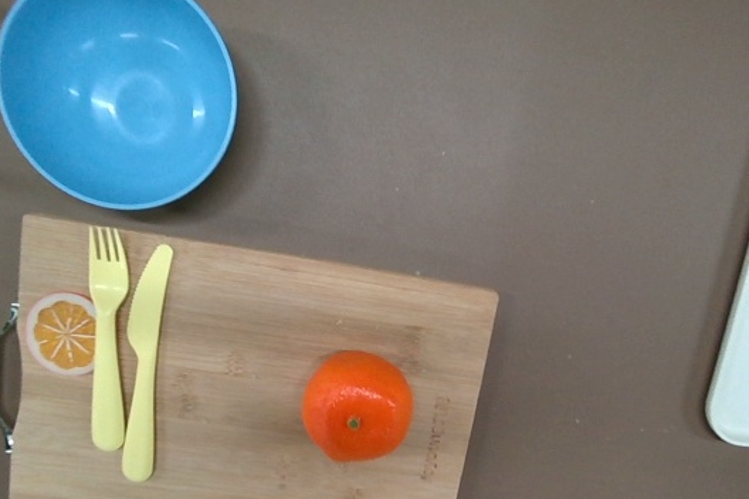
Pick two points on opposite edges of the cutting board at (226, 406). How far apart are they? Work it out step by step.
Actual span: about 32.3 cm
Opposite edges: (22, 374), (468, 444)
Span in pixels = sqrt((468 - 22)^2 + (444 - 374)^2) = 451 px
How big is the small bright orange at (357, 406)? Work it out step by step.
Actual span: about 7.2 cm
Opposite edges: (357, 350), (357, 460)
Span in pixels = 460 - 350 = 110 px
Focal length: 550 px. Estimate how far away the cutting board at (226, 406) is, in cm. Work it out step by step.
Depth = focal length * actual span / span in pixels = 550 * 32.3 / 451 = 39.4 cm
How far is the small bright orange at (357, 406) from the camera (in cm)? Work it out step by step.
Depth = focal length * actual span / span in pixels = 550 * 7.2 / 110 = 36.0 cm
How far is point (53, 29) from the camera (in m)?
0.319
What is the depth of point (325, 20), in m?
0.367
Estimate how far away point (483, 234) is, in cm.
40.3
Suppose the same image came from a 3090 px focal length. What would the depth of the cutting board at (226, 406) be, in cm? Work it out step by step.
Depth = focal length * actual span / span in pixels = 3090 * 32.3 / 451 = 221.3 cm
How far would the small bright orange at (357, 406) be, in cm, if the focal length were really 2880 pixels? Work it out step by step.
Depth = focal length * actual span / span in pixels = 2880 * 7.2 / 110 = 188.5 cm
